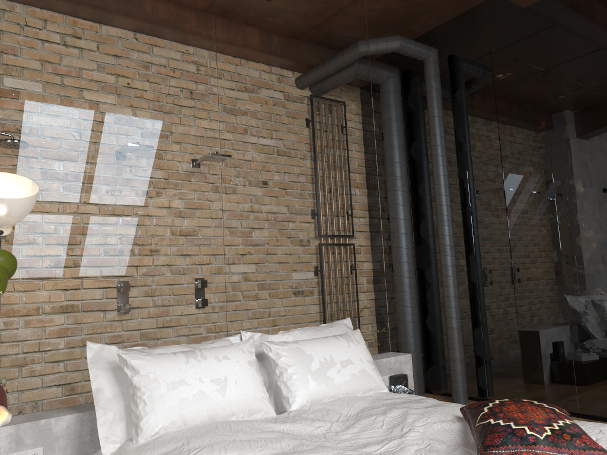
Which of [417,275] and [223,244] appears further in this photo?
[417,275]

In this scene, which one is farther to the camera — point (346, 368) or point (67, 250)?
point (346, 368)

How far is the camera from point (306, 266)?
366cm

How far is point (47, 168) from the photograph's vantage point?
2728 mm

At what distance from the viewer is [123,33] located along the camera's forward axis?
121 inches

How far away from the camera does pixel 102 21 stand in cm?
300

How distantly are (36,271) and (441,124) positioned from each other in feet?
11.1

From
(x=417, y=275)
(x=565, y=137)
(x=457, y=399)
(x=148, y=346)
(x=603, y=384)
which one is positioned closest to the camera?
(x=148, y=346)

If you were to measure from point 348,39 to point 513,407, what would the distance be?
123 inches

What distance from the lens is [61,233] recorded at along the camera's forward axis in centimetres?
273

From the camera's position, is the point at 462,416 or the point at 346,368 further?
the point at 346,368

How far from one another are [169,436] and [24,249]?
3.92 ft

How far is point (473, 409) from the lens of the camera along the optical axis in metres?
2.16

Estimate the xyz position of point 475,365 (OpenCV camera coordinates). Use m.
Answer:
(1.47, 1.18, 4.47)

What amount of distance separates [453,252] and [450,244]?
8cm

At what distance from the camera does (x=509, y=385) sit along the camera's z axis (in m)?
4.22

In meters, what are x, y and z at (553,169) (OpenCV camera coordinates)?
(1.89, -0.44, 3.97)

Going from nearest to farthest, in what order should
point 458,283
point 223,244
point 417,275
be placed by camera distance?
1. point 223,244
2. point 458,283
3. point 417,275

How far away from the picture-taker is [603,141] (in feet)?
12.1

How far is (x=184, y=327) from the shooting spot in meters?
3.07

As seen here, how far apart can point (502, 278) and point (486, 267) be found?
0.16 m

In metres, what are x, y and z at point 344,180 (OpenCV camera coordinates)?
(0.31, -0.35, 3.97)

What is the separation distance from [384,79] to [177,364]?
3541 millimetres
